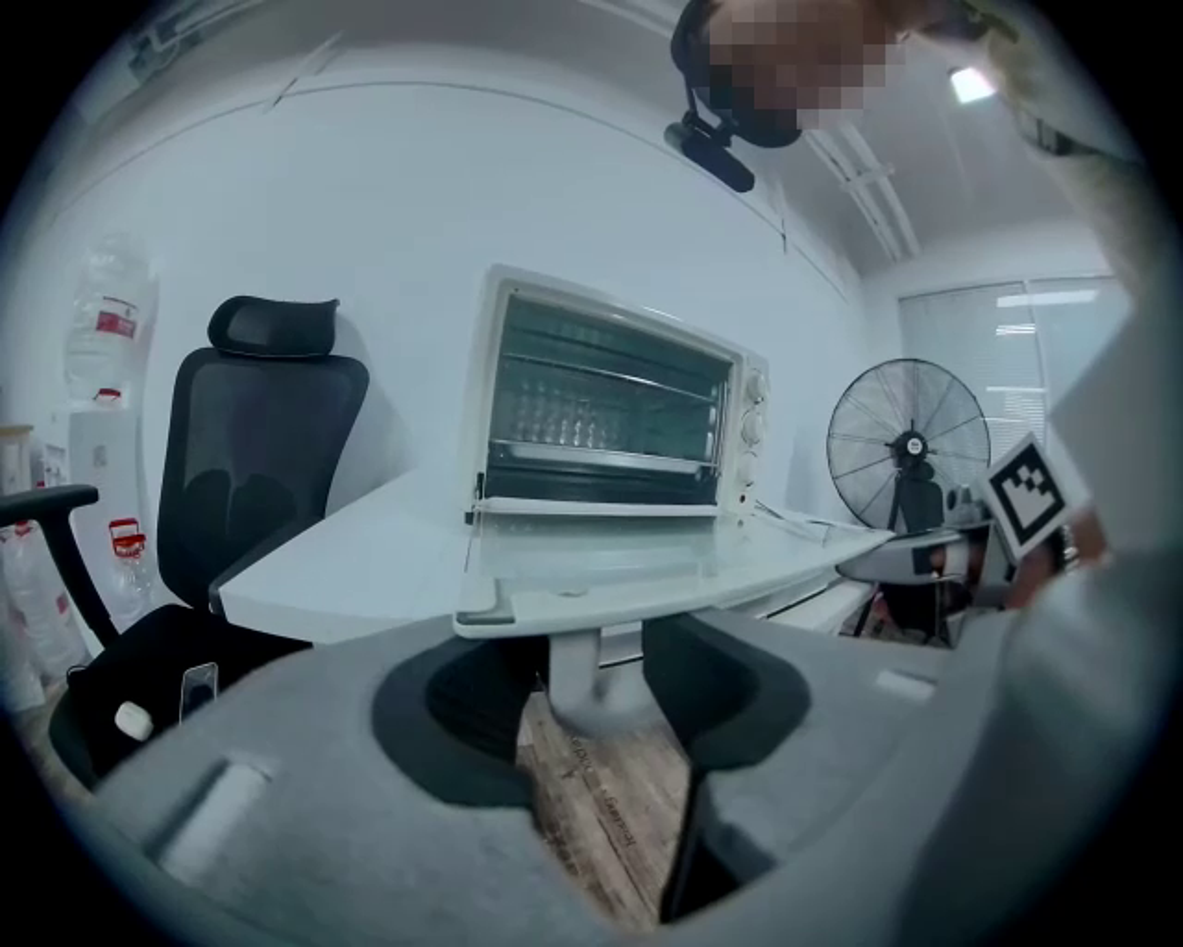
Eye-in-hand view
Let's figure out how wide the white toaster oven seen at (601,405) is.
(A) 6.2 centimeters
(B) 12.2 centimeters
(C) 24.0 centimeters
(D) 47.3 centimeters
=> C
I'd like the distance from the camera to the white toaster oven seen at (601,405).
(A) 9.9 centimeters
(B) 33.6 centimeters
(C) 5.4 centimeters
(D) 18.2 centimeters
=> B
